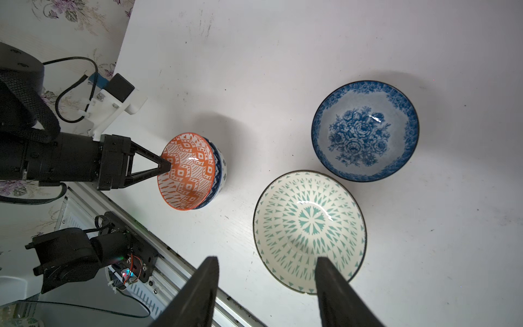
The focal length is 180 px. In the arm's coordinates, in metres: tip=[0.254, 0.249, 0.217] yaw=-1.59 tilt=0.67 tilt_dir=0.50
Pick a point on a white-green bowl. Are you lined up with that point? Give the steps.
White-green bowl: at (309, 223)
Spot straight below the gripper: (306, 217)
Gap right in the picture: about 0.003 m
Gap up in the picture: about -0.007 m
Picture right, in the arm's axes = (cos(yaw), sin(yaw)) = (cos(-1.59), sin(-1.59)) = (-0.019, -1.000)
Picture up, in the arm's axes = (-sin(yaw), cos(yaw)) = (1.000, -0.019)
Move = gap right * picture right + gap up * picture up = 0.003 * (-0.019, -1.000) + (-0.007) * (1.000, -0.019) = (-0.007, -0.003) m
New position = tip + move = (0.254, 0.249) + (-0.007, -0.003) = (0.247, 0.246) m
Length of the move = sqrt((-0.007)^2 + (-0.003)^2) = 0.008 m
Lined up (within 0.02 m)? 0.008 < 0.02, so yes
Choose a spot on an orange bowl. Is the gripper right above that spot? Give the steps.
Orange bowl: at (184, 184)
Spot straight below the gripper: (306, 217)
Gap right in the picture: about -0.222 m
Gap up in the picture: about 0.038 m
Picture right, in the arm's axes = (cos(yaw), sin(yaw)) = (cos(-1.59), sin(-1.59)) = (-0.019, -1.000)
Picture up, in the arm's axes = (-sin(yaw), cos(yaw)) = (1.000, -0.019)
Move = gap right * picture right + gap up * picture up = -0.222 * (-0.019, -1.000) + 0.038 * (1.000, -0.019) = (0.042, 0.221) m
New position = tip + move = (0.254, 0.249) + (0.042, 0.221) = (0.296, 0.470) m
Length of the move = sqrt(0.042^2 + 0.221^2) = 0.225 m
Lined up (within 0.02 m)? 0.225 >= 0.02, so no
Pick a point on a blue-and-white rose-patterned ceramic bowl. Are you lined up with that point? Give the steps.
Blue-and-white rose-patterned ceramic bowl: at (365, 125)
Spot straight below the gripper: (306, 217)
Gap right in the picture: about 0.079 m
Gap up in the picture: about 0.118 m
Picture right, in the arm's axes = (cos(yaw), sin(yaw)) = (cos(-1.59), sin(-1.59)) = (-0.019, -1.000)
Picture up, in the arm's axes = (-sin(yaw), cos(yaw)) = (1.000, -0.019)
Move = gap right * picture right + gap up * picture up = 0.079 * (-0.019, -1.000) + 0.118 * (1.000, -0.019) = (0.116, -0.081) m
New position = tip + move = (0.254, 0.249) + (0.116, -0.081) = (0.370, 0.168) m
Length of the move = sqrt(0.116^2 + (-0.081)^2) = 0.141 m
Lined up (within 0.02 m)? 0.141 >= 0.02, so no
